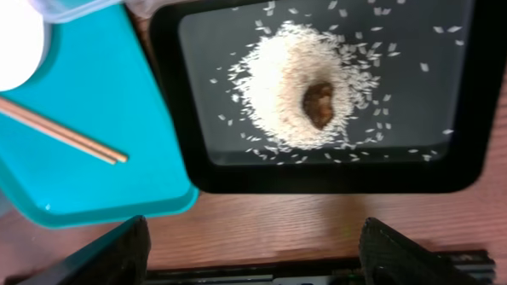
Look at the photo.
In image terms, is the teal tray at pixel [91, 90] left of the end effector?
yes

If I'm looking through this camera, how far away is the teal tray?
31.5cm

